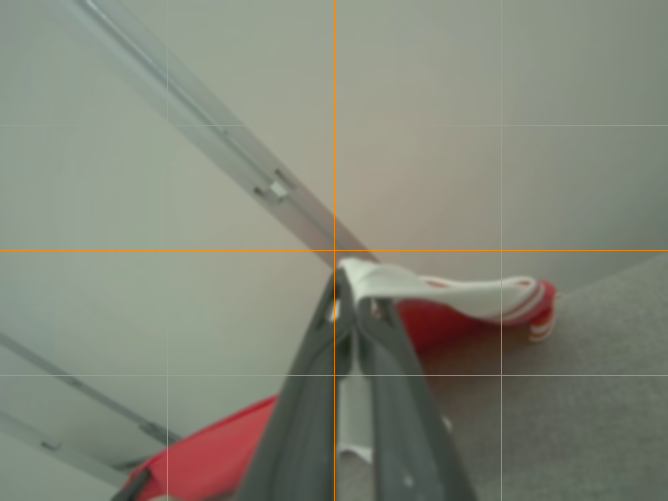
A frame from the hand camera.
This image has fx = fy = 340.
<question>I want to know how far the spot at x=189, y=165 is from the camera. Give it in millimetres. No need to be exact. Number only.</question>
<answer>499</answer>
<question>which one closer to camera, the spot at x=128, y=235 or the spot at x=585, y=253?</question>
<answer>spot at x=585, y=253</answer>
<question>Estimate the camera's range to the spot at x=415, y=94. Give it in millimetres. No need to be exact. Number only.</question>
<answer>366</answer>
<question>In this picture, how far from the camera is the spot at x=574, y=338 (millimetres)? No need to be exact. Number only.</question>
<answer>182</answer>
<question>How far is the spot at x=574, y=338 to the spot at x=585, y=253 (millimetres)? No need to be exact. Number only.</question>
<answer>306</answer>
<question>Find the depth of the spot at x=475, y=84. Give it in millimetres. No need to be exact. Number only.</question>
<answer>346</answer>
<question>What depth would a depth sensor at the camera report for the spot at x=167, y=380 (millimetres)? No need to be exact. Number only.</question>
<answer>913</answer>
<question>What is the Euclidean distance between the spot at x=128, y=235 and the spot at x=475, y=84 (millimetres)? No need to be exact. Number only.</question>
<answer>598</answer>
